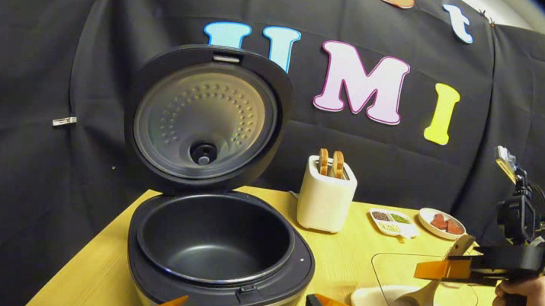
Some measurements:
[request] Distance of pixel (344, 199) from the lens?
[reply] 58.2 centimeters
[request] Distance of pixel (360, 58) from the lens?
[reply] 79.2 centimeters
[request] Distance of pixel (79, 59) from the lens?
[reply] 65.9 centimeters
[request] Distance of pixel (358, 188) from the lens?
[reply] 90.1 centimeters
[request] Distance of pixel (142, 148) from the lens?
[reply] 31.4 centimeters
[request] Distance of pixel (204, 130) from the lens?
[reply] 35.3 centimeters
